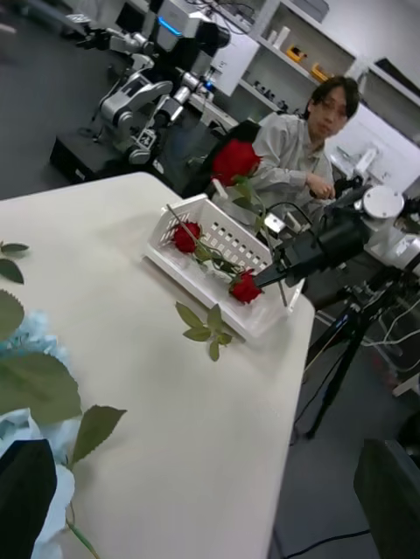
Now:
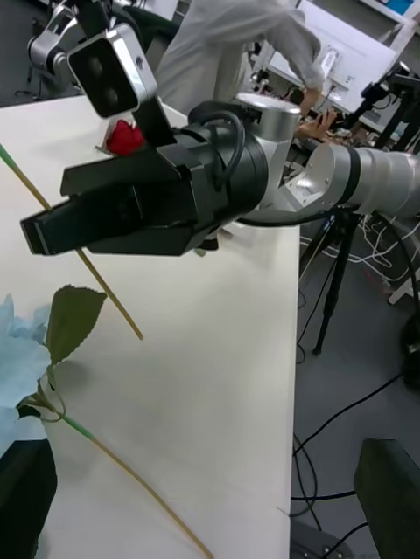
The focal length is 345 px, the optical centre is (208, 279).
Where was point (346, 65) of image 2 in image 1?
[385, 162]
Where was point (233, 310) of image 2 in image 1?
[233, 423]
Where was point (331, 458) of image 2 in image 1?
[305, 557]
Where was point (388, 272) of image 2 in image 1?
[398, 361]
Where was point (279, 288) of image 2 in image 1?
[280, 401]
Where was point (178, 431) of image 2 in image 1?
[164, 552]
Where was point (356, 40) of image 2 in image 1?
[397, 143]
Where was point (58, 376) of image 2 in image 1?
hidden
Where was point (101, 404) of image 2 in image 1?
[103, 516]
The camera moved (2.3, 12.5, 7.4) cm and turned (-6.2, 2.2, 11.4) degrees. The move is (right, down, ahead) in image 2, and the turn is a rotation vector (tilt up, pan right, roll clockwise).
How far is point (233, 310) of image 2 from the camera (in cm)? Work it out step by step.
In image 1: (233, 423)
Lens distortion: small
With the camera's turn undone = (233, 423) rotated by (6.2, -2.2, -11.4) degrees = (242, 375)
Disparity in y = 375 - 310 = 65 px
Pixels from centre = 375 - 279 = 96 px
Depth = (focal length * move down - pixels from centre * move ahead) / disparity = (345 * 12.5 - 96 * 7.4) / 65 = (4312.5 - 710.4) / 65 = 3602.1 / 65 = 55.4 cm
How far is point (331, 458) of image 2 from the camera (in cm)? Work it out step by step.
In image 1: (305, 557)
Lens distortion: too large to triangulate
Estimated depth ≈ 139.2 cm
